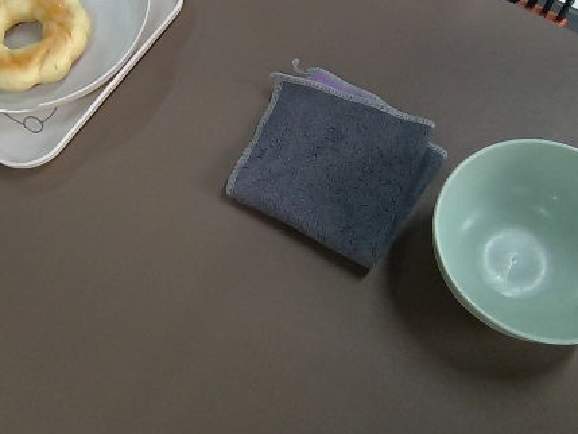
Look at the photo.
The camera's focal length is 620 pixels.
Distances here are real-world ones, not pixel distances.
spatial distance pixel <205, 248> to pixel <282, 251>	5.6cm
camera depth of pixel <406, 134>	47.5cm
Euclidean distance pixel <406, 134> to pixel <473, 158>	7.1cm
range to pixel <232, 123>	48.6cm
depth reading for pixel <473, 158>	41.7cm
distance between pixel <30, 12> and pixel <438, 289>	38.7cm
